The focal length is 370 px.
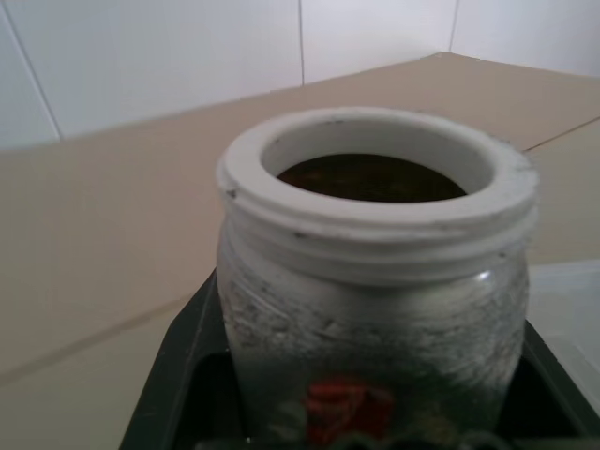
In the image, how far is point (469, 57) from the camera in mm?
751

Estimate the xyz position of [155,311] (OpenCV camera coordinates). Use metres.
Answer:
(-0.088, 0.052, 0.224)

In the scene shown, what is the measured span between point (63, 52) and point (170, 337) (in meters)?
0.519

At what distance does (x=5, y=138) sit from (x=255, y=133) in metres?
0.540

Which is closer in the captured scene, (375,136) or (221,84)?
(375,136)

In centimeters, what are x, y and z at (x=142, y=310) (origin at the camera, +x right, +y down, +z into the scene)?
(-9.6, 5.2, 22.5)

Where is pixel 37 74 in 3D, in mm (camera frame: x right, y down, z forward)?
(-318, -184, 439)

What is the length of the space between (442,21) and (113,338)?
0.832 meters

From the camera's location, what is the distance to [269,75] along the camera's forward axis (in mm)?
599

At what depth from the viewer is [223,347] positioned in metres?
0.062

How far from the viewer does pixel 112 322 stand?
21.9cm

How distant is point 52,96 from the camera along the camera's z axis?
457mm

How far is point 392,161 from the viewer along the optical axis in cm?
6.8

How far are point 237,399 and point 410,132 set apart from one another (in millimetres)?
55

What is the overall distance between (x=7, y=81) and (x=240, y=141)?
523 millimetres

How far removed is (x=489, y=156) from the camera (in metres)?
0.059

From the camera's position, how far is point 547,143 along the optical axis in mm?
387

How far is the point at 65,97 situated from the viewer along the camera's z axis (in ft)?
1.525

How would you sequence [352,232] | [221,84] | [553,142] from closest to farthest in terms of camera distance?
[352,232] < [553,142] < [221,84]

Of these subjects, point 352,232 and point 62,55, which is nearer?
point 352,232

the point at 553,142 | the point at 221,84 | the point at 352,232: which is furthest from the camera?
the point at 221,84

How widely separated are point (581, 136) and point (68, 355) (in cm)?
50.7

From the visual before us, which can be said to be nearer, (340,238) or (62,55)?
(340,238)
